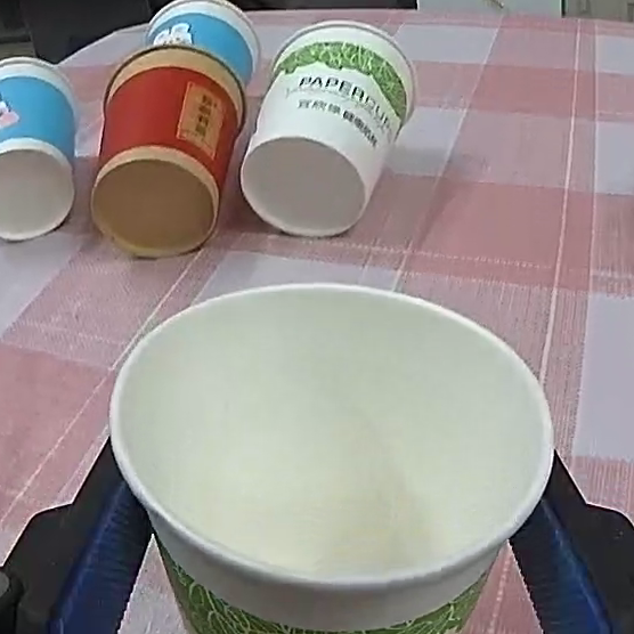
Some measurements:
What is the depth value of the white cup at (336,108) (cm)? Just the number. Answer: 28.0
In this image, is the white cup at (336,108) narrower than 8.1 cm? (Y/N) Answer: Y
